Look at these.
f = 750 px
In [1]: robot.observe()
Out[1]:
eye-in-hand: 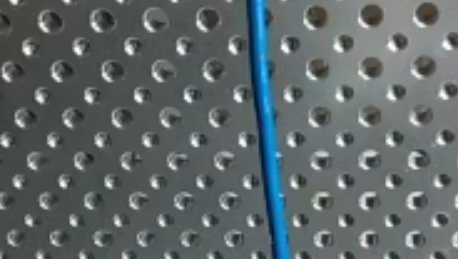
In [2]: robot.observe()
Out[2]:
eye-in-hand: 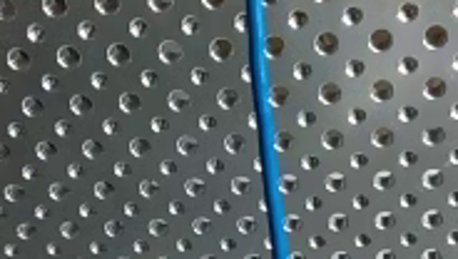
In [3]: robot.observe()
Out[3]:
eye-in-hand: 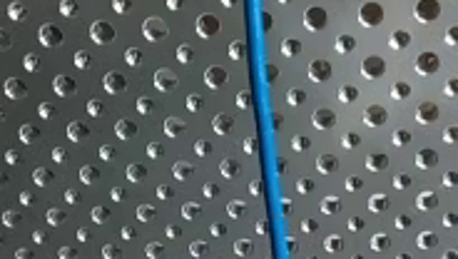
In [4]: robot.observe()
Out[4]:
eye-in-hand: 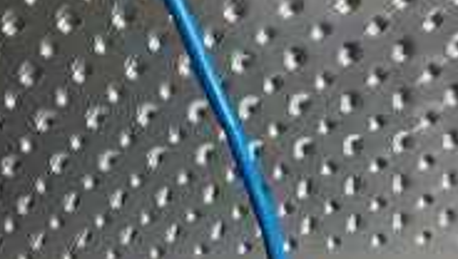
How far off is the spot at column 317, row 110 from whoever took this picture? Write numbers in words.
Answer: two hundred ninety-three millimetres
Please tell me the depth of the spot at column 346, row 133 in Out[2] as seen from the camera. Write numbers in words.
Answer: two hundred ninety-eight millimetres
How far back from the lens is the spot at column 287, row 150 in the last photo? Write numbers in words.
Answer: three hundred four millimetres
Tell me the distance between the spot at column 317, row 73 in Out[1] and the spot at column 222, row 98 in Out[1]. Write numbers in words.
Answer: thirty-nine millimetres
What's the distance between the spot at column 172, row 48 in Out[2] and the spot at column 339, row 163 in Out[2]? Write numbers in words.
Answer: eighty millimetres
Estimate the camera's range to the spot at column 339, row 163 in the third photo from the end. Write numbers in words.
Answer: three hundred five millimetres
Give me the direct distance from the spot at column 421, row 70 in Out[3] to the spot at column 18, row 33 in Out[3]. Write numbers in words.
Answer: one hundred fifty-three millimetres
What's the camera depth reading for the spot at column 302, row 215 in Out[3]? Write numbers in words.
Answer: three hundred fifteen millimetres
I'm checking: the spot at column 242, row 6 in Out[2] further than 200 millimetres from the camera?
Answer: yes
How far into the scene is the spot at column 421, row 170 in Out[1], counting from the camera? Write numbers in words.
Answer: three hundred two millimetres
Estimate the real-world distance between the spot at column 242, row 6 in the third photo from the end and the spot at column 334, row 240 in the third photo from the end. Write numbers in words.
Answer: one hundred nine millimetres
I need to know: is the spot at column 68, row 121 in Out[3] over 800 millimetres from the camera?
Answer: no
